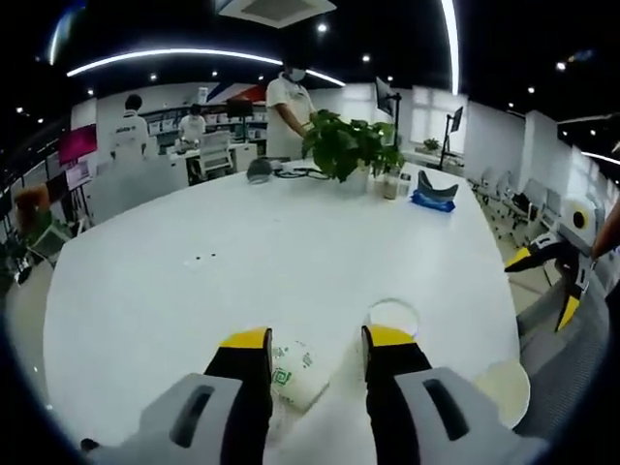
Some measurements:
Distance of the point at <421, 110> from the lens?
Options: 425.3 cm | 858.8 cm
425.3 cm

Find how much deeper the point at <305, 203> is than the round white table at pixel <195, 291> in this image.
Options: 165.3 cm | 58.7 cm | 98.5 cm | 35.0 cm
35.0 cm

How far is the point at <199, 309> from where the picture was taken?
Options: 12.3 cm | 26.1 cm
26.1 cm

